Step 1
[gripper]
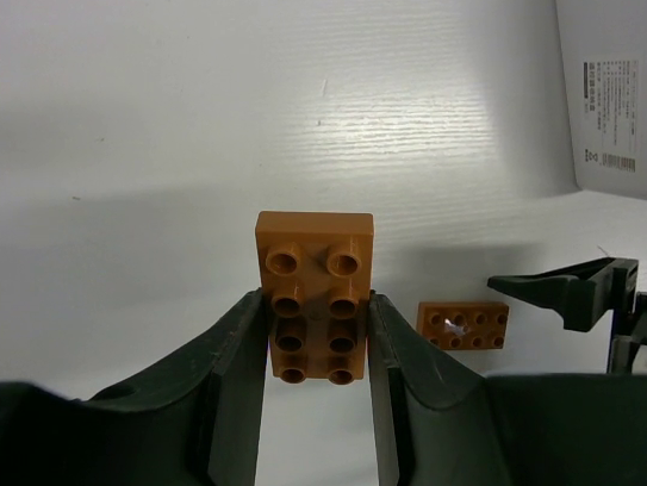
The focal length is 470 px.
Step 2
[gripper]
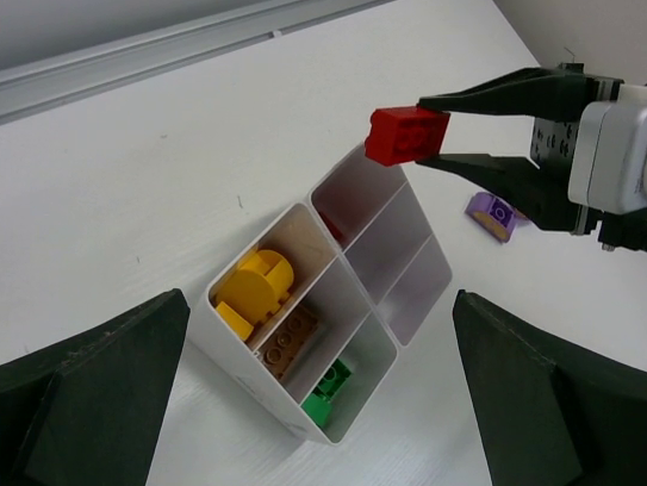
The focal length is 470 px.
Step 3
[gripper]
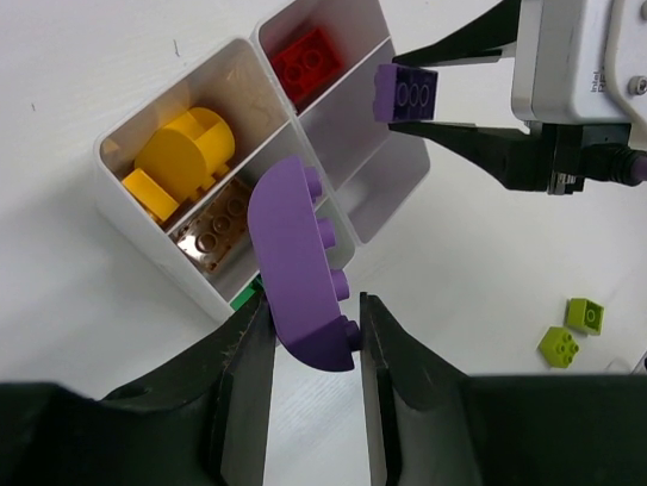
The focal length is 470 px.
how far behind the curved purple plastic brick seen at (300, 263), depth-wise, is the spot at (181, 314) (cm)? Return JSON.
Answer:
{"estimate_cm": 21}
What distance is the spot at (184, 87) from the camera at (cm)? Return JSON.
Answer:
{"estimate_cm": 23}
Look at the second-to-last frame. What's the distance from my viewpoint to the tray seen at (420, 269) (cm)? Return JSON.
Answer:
{"estimate_cm": 43}
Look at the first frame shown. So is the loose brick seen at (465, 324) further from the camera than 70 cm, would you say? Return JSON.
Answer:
{"estimate": false}
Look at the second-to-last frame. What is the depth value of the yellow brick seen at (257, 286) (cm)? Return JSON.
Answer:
{"estimate_cm": 35}
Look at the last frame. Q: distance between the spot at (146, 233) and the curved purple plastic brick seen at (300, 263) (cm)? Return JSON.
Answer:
{"estimate_cm": 16}
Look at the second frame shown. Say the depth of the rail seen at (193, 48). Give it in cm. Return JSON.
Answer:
{"estimate_cm": 50}
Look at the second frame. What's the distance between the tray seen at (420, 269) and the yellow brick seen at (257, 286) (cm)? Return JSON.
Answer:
{"estimate_cm": 16}
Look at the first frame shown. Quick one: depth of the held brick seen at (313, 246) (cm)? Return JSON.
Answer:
{"estimate_cm": 13}
